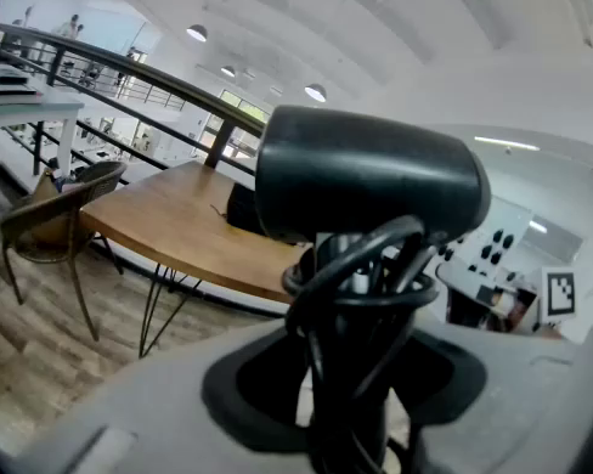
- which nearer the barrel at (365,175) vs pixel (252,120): The barrel at (365,175)
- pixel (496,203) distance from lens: 235.7 cm
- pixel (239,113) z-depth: 82.0 cm
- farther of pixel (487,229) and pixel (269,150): Pixel (487,229)
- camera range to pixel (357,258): 6.7 cm
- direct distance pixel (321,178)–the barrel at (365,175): 1.9 cm
